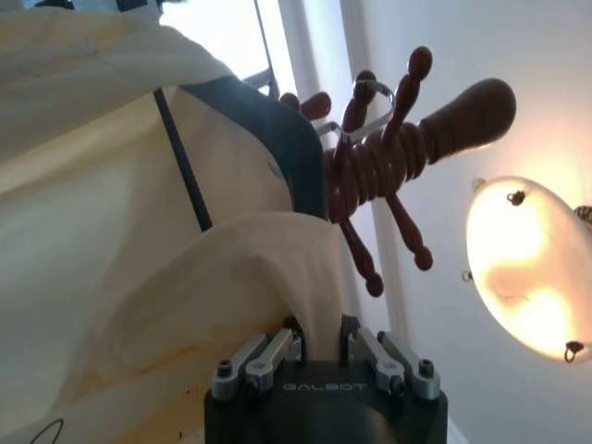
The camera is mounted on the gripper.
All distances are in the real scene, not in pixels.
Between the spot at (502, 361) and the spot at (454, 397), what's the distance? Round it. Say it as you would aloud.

eighty-seven centimetres

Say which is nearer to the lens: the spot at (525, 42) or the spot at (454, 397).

the spot at (525, 42)

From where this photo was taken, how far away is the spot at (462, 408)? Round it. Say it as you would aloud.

two hundred seventy-two centimetres

